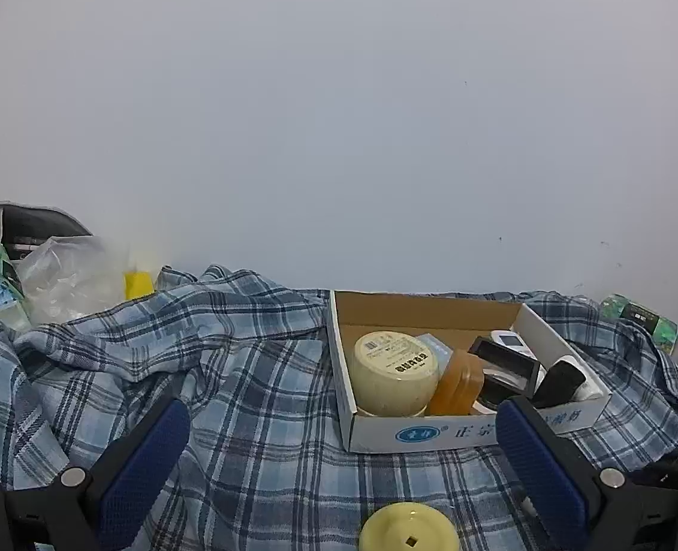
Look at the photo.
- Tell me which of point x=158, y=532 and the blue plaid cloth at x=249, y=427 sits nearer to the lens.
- point x=158, y=532
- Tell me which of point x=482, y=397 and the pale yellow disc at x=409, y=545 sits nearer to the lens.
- the pale yellow disc at x=409, y=545
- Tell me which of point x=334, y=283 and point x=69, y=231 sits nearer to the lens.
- point x=69, y=231
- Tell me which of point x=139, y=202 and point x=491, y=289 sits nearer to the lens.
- point x=139, y=202
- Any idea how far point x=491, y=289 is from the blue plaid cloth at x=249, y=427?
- 16.5 inches
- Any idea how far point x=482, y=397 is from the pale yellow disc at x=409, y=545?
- 5.6 inches
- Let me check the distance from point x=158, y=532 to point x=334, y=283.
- 14.5 inches
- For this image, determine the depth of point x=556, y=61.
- 15.7 inches
